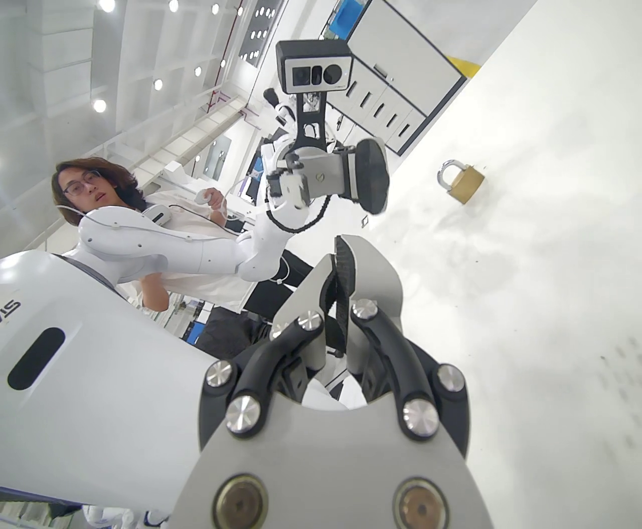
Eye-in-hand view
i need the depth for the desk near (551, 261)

Approximately 0.21 meters

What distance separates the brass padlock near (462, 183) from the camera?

Approximately 0.32 meters

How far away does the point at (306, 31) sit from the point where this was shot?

Approximately 4.86 meters

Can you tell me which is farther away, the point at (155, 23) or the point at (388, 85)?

The point at (155, 23)

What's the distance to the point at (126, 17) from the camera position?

Approximately 2.77 meters

